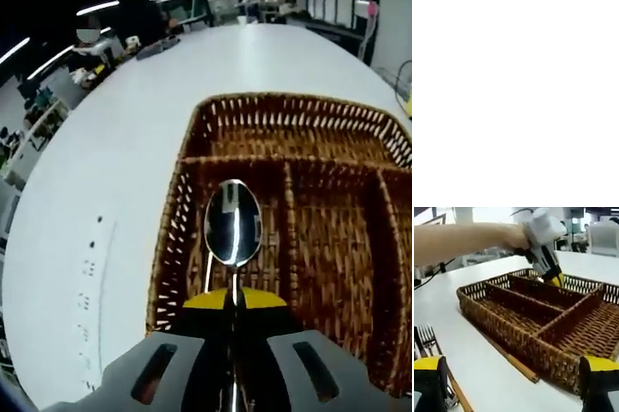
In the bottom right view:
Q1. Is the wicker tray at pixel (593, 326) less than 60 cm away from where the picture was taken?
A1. yes

